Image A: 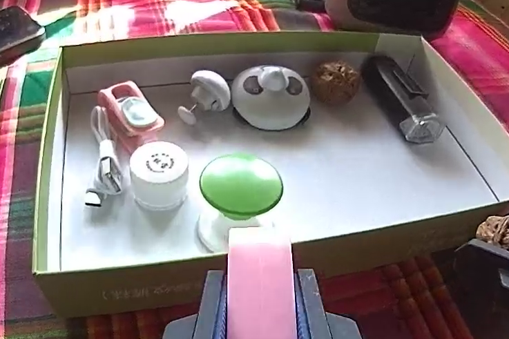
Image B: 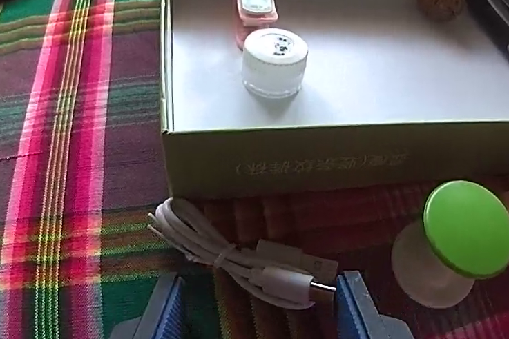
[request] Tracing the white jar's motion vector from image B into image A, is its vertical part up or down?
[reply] Down
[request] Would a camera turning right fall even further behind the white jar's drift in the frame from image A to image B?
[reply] No
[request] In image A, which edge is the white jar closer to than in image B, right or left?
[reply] Left
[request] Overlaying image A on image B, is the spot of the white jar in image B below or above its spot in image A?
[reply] Above
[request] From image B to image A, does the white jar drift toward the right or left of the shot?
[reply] Left
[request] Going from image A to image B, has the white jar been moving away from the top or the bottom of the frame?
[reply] The bottom
